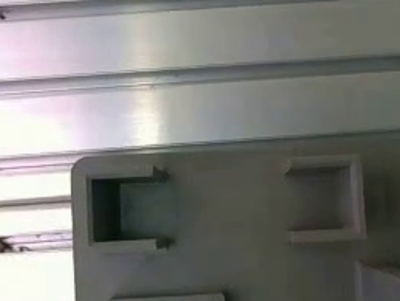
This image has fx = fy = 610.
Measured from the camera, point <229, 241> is 0.309 m away.
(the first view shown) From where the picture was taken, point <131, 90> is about 0.326 m away.
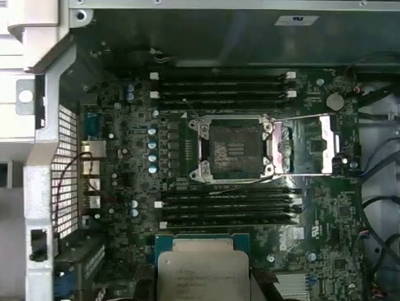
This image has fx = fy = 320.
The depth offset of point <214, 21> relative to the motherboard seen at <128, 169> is -0.108 m.
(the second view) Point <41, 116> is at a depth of 0.213 m.
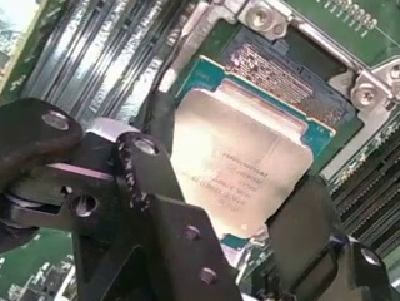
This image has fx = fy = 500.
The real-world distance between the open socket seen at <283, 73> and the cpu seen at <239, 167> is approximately 0.044 m.
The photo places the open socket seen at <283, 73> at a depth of 0.173 m.
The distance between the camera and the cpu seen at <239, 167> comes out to 0.148 m.
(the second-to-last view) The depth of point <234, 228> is 0.353 m.
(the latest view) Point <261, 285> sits 0.214 m from the camera.
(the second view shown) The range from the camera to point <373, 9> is 0.226 m.
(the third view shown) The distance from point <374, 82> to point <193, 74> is 0.072 m.
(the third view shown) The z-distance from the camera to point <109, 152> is 0.115 m.
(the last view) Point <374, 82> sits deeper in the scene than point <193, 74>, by 0.037 m.
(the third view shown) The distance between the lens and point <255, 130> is 0.144 m.
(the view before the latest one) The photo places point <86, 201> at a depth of 0.326 m.
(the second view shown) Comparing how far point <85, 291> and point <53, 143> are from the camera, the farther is point <85, 291>.
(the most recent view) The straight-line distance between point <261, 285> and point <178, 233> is 0.142 m.
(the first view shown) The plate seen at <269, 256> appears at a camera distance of 0.307 m.
